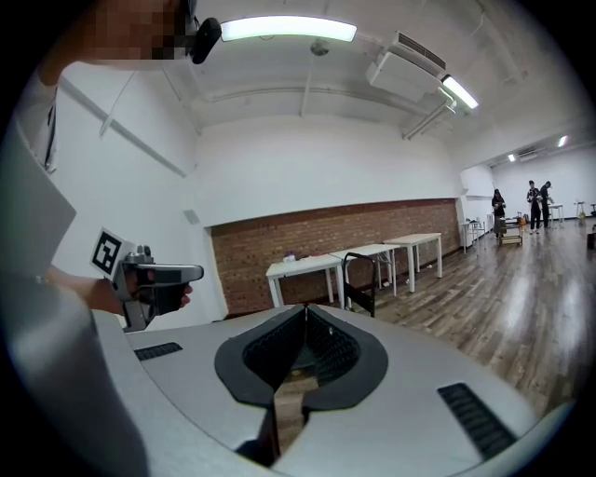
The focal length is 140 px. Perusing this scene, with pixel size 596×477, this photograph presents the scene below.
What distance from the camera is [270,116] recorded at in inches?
70.60

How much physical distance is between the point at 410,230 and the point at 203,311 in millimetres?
3569

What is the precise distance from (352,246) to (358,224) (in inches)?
13.80

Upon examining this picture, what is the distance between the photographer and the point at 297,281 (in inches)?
77.91

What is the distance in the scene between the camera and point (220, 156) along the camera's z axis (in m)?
1.677

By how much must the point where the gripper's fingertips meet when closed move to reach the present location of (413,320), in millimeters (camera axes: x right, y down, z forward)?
(1143, 811, 1034)

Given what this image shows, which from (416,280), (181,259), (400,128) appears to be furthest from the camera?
(400,128)

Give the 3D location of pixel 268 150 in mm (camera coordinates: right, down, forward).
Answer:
(-523, -1257, 1791)

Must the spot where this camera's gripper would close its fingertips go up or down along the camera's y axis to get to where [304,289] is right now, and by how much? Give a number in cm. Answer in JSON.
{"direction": "down", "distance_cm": 70.0}

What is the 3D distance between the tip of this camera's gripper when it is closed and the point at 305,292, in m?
2.033

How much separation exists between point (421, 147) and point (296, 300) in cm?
401.7

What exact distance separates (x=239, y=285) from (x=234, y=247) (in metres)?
0.557

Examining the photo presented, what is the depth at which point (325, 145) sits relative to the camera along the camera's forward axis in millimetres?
1931

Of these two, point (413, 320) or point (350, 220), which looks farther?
point (350, 220)

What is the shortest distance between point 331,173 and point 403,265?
6.710ft

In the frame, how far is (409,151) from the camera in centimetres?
220.3

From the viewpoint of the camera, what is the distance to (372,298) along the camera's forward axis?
3.059 ft

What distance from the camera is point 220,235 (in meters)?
1.831

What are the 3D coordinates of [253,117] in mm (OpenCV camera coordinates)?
(-814, -1905, 1750)

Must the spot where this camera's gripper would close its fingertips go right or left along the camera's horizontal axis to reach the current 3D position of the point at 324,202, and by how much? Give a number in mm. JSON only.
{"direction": "right", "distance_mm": 277}

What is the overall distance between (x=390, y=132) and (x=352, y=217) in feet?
6.623

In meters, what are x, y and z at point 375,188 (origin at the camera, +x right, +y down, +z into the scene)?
(1.129, -0.792, 2.047)

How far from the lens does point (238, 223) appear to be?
1.873 metres

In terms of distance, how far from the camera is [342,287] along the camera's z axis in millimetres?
1472

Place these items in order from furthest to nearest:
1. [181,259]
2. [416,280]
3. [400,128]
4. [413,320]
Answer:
[400,128] > [416,280] > [181,259] > [413,320]

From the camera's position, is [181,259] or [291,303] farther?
[291,303]
